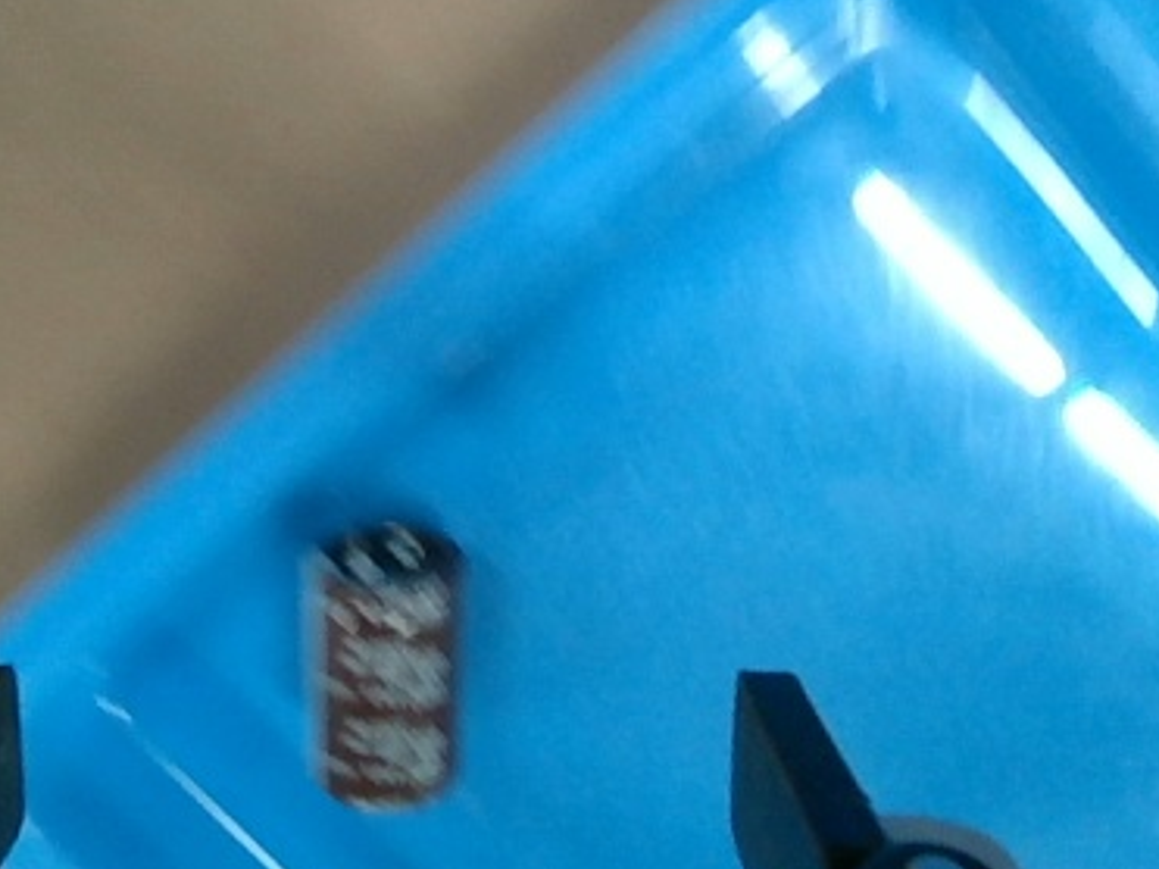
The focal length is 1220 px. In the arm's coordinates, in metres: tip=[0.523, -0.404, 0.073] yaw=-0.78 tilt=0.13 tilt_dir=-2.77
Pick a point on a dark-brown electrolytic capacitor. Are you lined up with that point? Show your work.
Dark-brown electrolytic capacitor: pixel (392, 664)
Where the gripper would land: (409, 576)
Error right in the image ≈ -0.002 m
Error up in the image ≈ -0.013 m
Image right, in the arm's axes = (cos(yaw), sin(yaw)) = (cos(-0.78), sin(-0.78)) = (0.711, -0.703)
Image up, in the arm's axes = (-sin(yaw), cos(yaw)) = (0.703, 0.711)
Move = error right × image right + error up × image up = -0.002 × (0.711, -0.703) + (-0.013) × (0.703, 0.711) = (-0.011, -0.008) m
Goal = tip + move = (0.523, -0.404) + (-0.011, -0.008) = (0.512, -0.412) m
Length of the move = √((-0.011)² + (-0.008)²) = 0.014 m
Lined up (within 0.02 m)? 0.014 < 0.02, so yes
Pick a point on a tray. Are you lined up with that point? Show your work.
Tray: pixel (941, 548)
Where the gripper would land: (409, 576)
Error right in the image ≈ 0.102 m
Error up in the image ≈ -0.006 m (as if seen from straight overhead; perspective puts the point's pixel above the landing spot)
Image right, in the arm's axes = (cos(yaw), sin(yaw)) = (cos(-0.78), sin(-0.78)) = (0.711, -0.703)
Image up, in the arm's axes = (-sin(yaw), cos(yaw)) = (0.703, 0.711)
Move = error right × image right + error up × image up = 0.102 × (0.711, -0.703) + (-0.006) × (0.703, 0.711) = (0.068, -0.076) m
Goal = tip + move = (0.523, -0.404) + (0.068, -0.076) = (0.591, -0.480) m
Length of the move = √(0.068² + (-0.076)²) = 0.102 m
Lined up (within 0.02 m)? 0.102 ≥ 0.02, so no
